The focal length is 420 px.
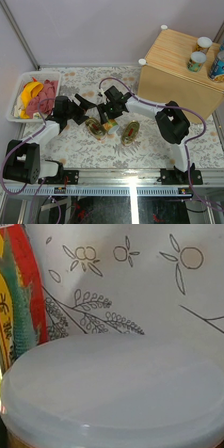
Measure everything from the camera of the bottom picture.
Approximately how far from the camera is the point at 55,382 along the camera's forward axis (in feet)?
0.416

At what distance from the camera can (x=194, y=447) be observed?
10.8cm

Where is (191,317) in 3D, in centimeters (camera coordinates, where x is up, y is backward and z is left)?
(0.7, -16.2, -3.1)

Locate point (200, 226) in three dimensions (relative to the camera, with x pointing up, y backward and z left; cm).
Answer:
(3.9, -15.0, -3.2)

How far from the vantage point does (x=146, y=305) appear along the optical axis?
167 millimetres

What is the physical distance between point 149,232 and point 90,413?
7.7cm

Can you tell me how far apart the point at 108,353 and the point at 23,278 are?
0.150 feet

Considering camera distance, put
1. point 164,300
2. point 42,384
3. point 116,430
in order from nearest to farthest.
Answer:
point 116,430
point 42,384
point 164,300

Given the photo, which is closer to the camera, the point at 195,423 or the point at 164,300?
the point at 195,423

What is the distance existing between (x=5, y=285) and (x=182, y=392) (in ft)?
0.239

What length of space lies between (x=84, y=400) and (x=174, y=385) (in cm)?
2.8

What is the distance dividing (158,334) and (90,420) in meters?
0.069

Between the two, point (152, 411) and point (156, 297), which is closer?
point (152, 411)

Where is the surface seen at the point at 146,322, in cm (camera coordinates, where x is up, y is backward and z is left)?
(0.5, -16.9, -1.4)

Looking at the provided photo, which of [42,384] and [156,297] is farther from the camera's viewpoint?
[156,297]

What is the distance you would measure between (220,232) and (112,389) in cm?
7.0

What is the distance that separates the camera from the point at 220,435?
0.114 metres

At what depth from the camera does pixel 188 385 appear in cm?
12.6

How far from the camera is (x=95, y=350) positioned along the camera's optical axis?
0.481 ft

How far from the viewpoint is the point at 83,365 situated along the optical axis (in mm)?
136

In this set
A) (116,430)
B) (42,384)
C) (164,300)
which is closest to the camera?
(116,430)

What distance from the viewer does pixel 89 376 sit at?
5.11 inches

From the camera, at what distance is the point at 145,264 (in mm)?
161
